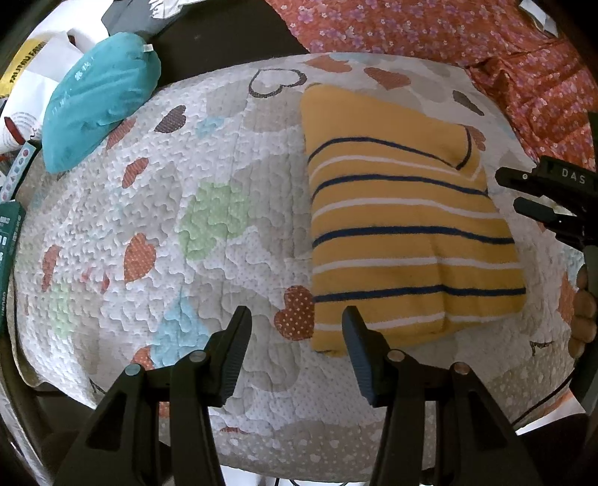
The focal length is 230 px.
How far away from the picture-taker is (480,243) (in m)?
0.136

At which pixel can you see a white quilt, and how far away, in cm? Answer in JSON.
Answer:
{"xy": [232, 239], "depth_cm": 21.6}

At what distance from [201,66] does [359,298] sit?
0.592 metres

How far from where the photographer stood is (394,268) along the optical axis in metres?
0.142

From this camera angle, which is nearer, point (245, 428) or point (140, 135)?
point (245, 428)

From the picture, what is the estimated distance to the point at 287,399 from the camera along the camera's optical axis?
16.1 centimetres

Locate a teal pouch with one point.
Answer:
(97,116)

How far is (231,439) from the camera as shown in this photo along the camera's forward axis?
0.494ft

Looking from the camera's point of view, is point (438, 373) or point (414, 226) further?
point (414, 226)

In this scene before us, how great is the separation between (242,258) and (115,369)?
200 mm

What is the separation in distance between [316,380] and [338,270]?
9.3 cm

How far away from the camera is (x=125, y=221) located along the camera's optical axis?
24.5 cm

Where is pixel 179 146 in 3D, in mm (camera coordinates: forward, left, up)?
(288, 175, 158)

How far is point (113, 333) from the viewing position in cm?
18.7

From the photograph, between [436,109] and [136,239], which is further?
[436,109]

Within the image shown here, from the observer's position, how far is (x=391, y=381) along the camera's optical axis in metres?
0.066

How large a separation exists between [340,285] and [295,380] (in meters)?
0.089

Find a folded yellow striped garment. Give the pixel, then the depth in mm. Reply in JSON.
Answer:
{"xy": [404, 239], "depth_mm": 143}

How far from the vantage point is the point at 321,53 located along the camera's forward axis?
373 millimetres

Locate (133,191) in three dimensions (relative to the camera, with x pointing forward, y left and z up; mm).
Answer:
(266, 237, 88)
